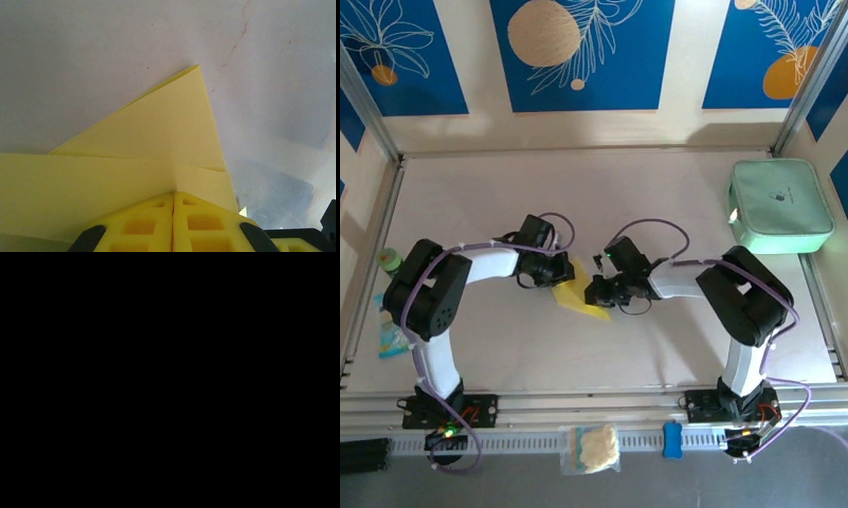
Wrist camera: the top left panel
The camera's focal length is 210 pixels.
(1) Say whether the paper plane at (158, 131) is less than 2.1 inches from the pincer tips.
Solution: yes
